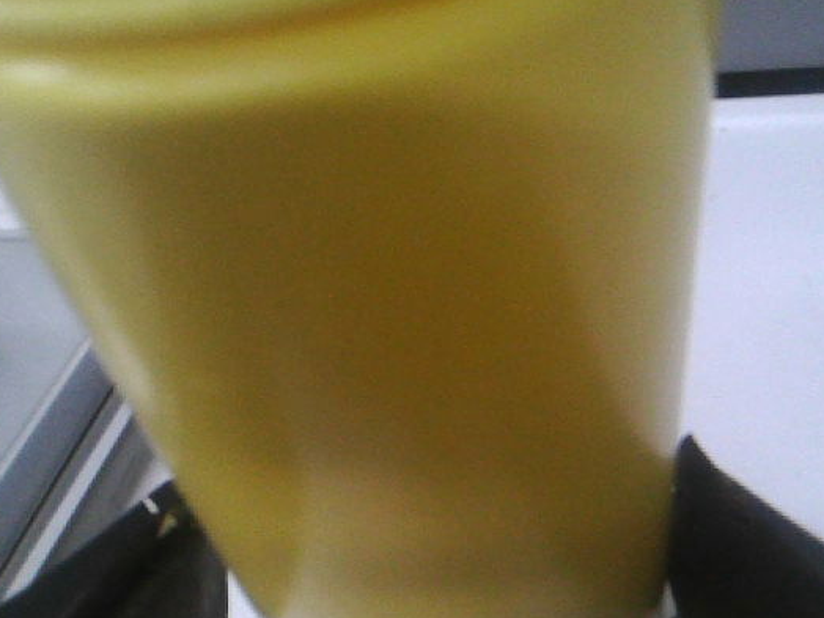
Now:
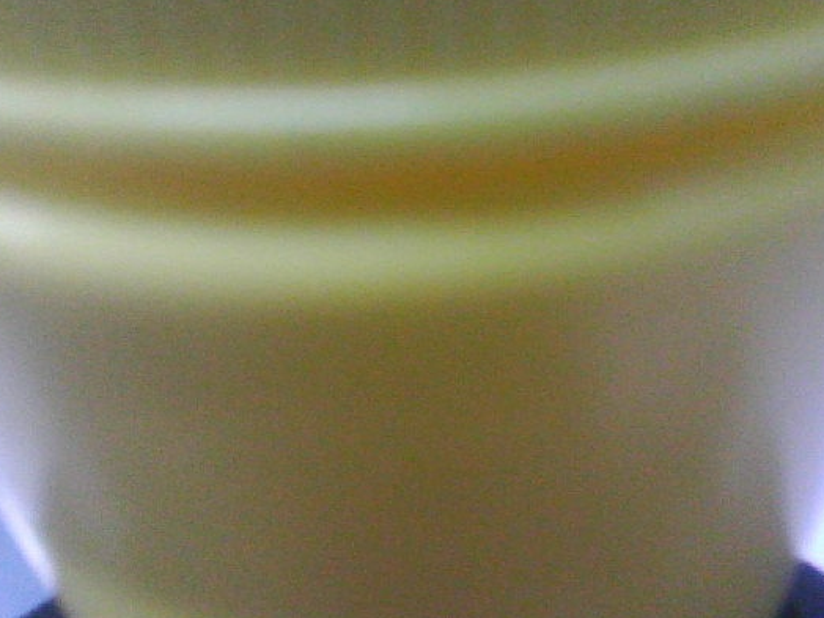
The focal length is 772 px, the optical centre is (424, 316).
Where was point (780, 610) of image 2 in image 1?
on the gripper
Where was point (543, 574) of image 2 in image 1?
on the gripper
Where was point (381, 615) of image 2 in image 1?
on the gripper
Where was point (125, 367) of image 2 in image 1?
out of view
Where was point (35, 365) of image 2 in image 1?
out of view
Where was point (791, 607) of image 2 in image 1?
on the gripper
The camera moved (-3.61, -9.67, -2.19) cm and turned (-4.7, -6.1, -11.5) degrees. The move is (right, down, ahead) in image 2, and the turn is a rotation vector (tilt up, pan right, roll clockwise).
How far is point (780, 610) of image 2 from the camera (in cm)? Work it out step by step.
Match in image 1: it moves with the camera, so can't triangulate
Estimated depth ≈ 8.9 cm
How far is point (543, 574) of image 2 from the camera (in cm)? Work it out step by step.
Match in image 1: it moves with the camera, so can't triangulate
Estimated depth ≈ 8.3 cm
